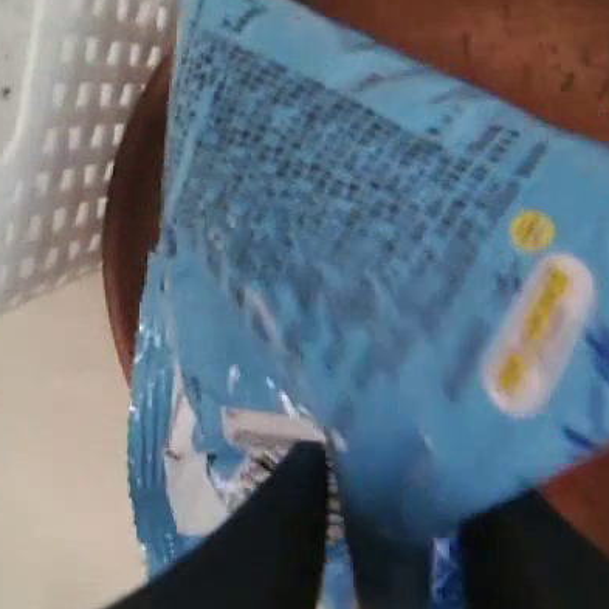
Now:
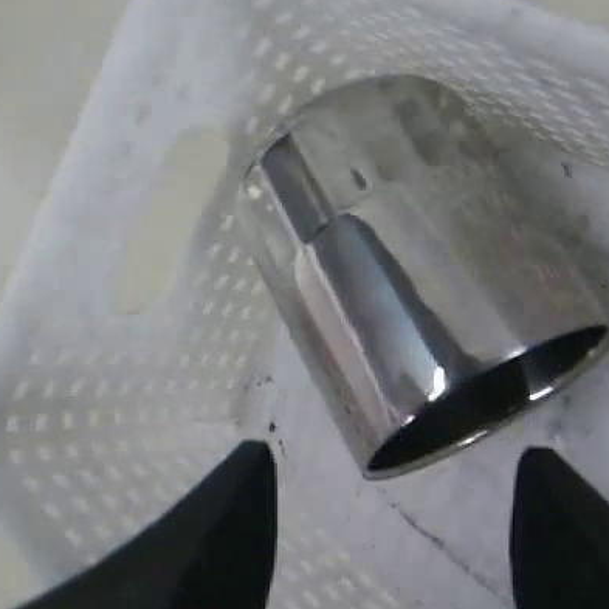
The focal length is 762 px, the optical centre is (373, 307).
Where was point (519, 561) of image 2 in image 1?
on the gripper
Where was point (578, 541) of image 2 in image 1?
on the gripper
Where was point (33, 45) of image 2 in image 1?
out of view
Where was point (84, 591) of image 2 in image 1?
on the gripper
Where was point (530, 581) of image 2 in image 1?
on the gripper
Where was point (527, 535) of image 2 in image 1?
on the gripper
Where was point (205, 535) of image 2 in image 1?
on the gripper
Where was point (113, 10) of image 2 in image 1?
out of view
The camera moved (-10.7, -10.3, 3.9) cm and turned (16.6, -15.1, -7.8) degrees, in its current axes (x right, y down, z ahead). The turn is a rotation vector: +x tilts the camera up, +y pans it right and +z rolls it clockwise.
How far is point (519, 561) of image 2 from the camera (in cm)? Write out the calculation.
Same point in image 1: it moves with the camera, so can't triangulate
Estimated depth ≈ 11.1 cm
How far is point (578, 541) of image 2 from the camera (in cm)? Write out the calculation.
Same point in image 1: it moves with the camera, so can't triangulate
Estimated depth ≈ 8.8 cm
